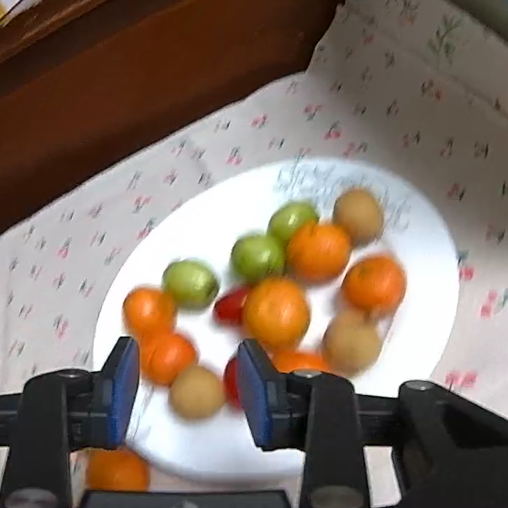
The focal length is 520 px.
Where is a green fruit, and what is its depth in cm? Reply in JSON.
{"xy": [188, 280], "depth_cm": 28.6}
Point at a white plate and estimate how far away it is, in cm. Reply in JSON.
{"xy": [215, 449], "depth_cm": 22.0}
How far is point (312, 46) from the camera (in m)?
0.42
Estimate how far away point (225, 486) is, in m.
0.21
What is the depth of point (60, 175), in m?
0.50
